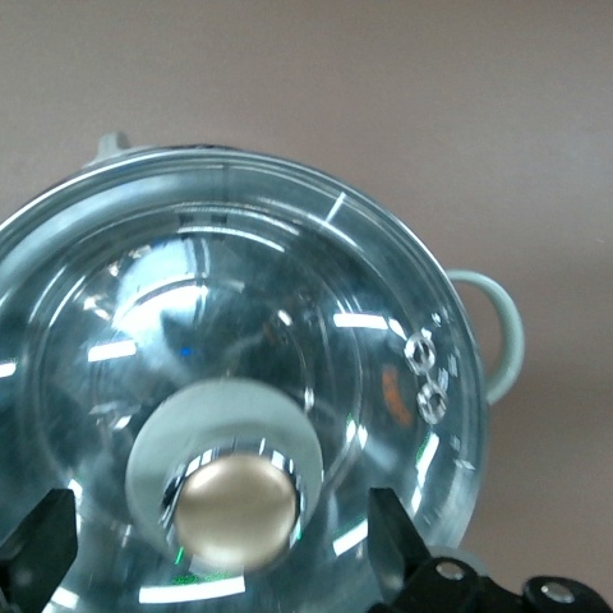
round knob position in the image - x=233, y=512
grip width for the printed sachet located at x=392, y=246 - No printed sachet in view.
